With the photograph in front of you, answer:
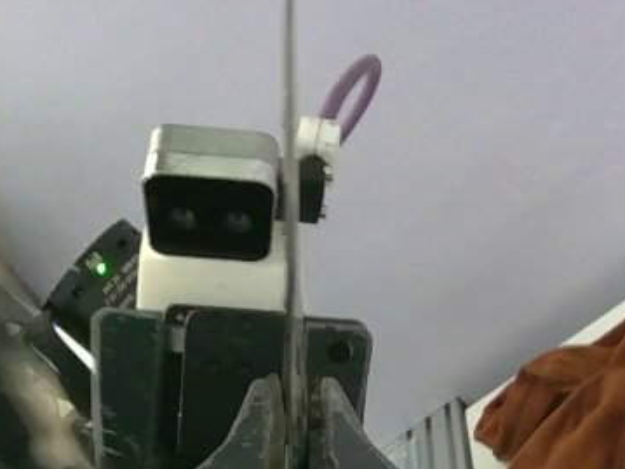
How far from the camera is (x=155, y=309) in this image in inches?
10.06

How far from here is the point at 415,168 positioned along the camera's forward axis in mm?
794

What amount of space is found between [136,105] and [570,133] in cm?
44.2

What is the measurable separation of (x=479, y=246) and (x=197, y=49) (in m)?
0.359

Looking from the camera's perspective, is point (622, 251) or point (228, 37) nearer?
point (228, 37)

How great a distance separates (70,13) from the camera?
0.763 meters

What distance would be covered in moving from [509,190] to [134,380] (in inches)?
24.84

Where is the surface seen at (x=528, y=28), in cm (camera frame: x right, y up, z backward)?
(20.4, 19.3, -73.3)

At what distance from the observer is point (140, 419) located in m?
0.224

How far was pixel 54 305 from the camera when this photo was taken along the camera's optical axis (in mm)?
328

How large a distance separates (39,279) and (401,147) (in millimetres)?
447

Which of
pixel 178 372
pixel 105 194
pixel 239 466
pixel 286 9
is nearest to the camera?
pixel 239 466

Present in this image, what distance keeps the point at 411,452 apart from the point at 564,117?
0.410 metres

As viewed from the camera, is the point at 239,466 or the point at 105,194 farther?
the point at 105,194

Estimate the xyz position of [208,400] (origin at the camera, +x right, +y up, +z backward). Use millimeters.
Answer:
(-34, -54, -240)

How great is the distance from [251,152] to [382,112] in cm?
55.0

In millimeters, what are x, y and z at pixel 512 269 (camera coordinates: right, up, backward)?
(220, -39, -828)

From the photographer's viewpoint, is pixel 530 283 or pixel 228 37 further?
pixel 530 283

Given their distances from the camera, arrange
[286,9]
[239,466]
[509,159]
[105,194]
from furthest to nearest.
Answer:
[105,194]
[509,159]
[286,9]
[239,466]

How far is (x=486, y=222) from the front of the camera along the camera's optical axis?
0.811 meters

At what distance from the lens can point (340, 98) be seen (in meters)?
0.773

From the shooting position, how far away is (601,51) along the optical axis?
0.735m

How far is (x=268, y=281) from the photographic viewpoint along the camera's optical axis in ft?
0.838
